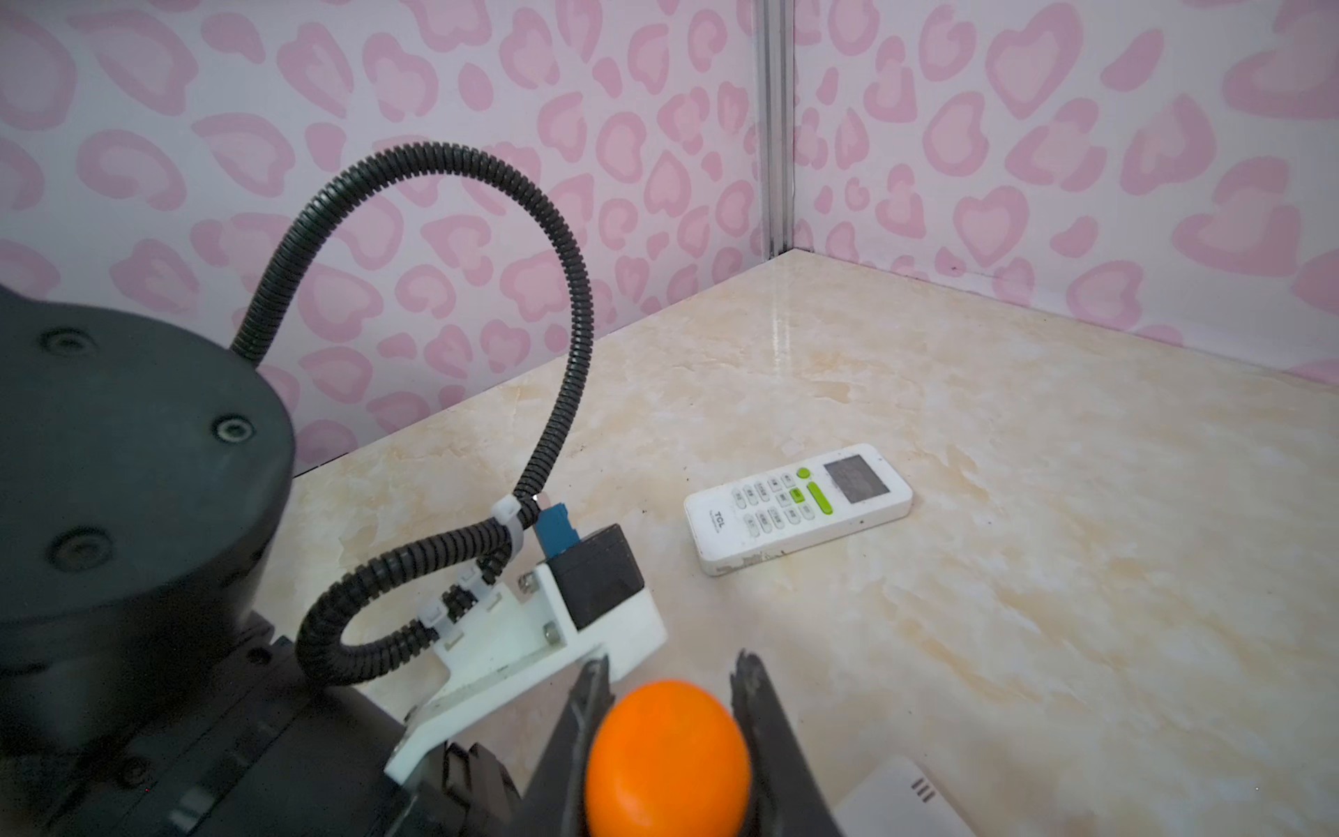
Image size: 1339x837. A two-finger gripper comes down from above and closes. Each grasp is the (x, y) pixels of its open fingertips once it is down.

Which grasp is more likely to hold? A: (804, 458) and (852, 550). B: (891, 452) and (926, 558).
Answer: A

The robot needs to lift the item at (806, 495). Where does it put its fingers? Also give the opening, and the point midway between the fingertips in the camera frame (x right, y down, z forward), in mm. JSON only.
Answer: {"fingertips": [[760, 469], [826, 561]], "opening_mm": 85, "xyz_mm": [82, 57, 312]}

